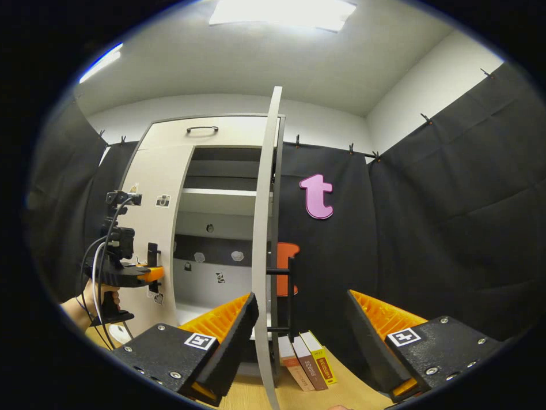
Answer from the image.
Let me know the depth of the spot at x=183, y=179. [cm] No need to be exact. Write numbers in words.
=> Twenty centimetres.
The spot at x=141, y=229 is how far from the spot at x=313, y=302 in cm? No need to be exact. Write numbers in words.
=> Thirty-four centimetres.
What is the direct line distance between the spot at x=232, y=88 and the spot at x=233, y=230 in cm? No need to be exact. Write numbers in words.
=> Eighty-six centimetres.
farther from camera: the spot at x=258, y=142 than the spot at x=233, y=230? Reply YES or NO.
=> NO.
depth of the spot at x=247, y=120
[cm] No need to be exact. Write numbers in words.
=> Twenty-two centimetres.
